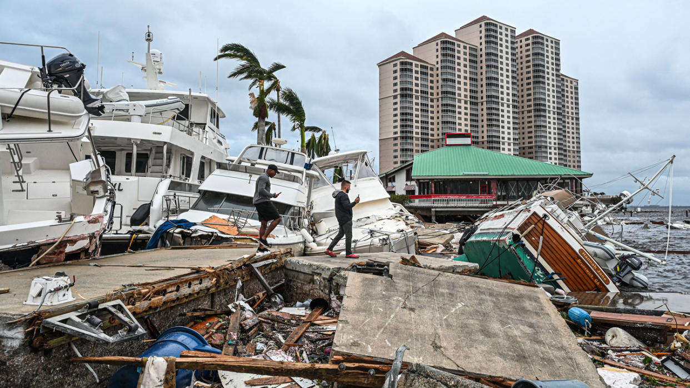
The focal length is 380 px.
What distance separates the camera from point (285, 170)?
12.3 m

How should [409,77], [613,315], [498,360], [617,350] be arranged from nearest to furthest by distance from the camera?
[498,360] < [617,350] < [613,315] < [409,77]

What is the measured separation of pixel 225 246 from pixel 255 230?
166cm

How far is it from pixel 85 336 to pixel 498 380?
3.00 meters

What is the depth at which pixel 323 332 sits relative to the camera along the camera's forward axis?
4.35 meters

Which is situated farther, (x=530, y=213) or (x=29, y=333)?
(x=530, y=213)

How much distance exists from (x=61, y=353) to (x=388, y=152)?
75.9 metres

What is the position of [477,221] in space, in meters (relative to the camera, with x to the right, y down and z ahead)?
(4.99, 1.02, 14.12)

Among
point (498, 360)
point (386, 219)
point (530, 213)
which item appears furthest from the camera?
point (386, 219)

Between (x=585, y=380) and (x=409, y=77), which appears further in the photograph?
(x=409, y=77)

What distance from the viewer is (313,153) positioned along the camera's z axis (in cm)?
3164

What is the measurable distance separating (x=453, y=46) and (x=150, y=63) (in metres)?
72.5

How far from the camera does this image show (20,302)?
297 centimetres

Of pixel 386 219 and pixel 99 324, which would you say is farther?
pixel 386 219

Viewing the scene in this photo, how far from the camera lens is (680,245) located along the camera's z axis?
77.9ft

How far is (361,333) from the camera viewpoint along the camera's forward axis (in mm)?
3326

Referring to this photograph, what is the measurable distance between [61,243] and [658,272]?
18260mm

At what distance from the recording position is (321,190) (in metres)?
14.7

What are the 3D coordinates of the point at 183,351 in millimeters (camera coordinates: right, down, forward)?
(-1332, 1302, 3096)

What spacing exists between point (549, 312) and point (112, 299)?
14.3ft

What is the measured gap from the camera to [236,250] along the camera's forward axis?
291 inches

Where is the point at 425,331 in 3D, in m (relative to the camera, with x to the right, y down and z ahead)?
(0.75, 1.27, 3.47)

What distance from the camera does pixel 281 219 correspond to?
1050 cm
